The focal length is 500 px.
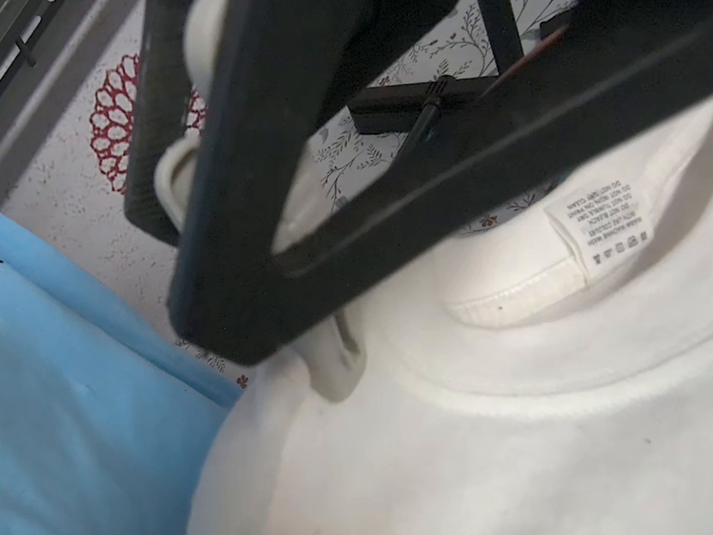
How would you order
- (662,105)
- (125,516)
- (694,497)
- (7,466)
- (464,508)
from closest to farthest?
1. (662,105)
2. (464,508)
3. (694,497)
4. (7,466)
5. (125,516)

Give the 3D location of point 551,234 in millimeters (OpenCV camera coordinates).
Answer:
(50, -7, 160)

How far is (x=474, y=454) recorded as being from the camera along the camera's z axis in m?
0.119

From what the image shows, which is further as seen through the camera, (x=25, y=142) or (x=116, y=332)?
(x=25, y=142)

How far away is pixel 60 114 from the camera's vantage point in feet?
1.602

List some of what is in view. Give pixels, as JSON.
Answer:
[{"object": "clothespin", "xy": [339, 358]}]

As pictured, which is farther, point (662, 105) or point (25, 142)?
point (25, 142)

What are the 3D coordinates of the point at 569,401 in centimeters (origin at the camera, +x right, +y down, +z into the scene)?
(4.6, 3.0, 13.0)

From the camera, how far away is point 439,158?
0.067 m

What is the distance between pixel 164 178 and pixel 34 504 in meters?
0.175

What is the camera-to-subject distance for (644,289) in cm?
14.6

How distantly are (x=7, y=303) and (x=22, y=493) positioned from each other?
10.9 centimetres

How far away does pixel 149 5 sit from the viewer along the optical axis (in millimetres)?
76

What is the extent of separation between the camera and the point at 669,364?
138 millimetres

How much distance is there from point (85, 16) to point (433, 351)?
541mm

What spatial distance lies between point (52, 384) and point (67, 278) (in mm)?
77

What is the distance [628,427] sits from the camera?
0.434 feet

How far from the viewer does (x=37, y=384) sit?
0.229m
